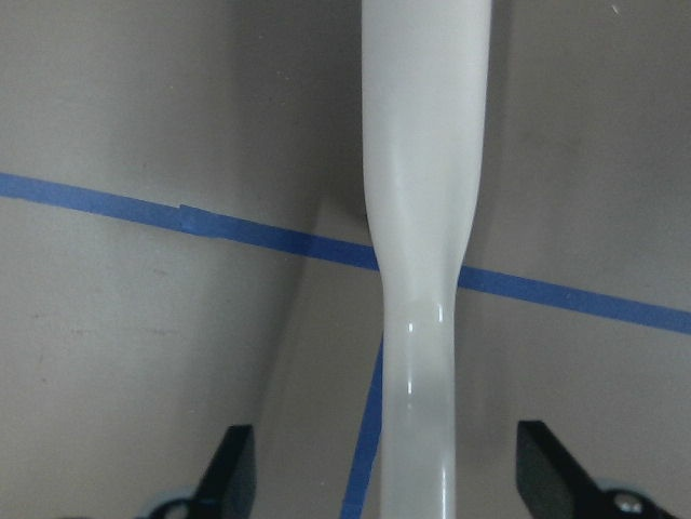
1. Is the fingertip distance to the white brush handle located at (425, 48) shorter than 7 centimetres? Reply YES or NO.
NO
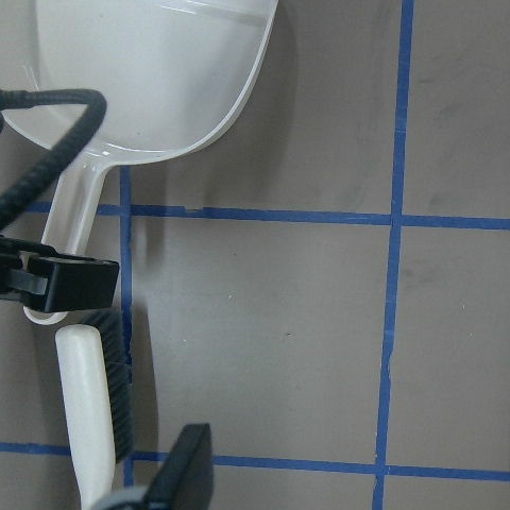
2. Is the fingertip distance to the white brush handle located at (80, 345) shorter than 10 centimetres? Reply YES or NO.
NO
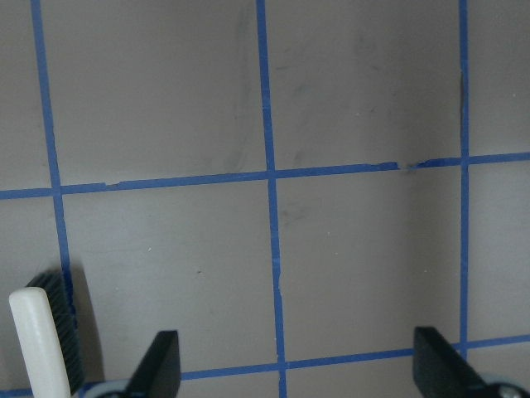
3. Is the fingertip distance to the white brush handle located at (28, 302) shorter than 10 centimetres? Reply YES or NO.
NO
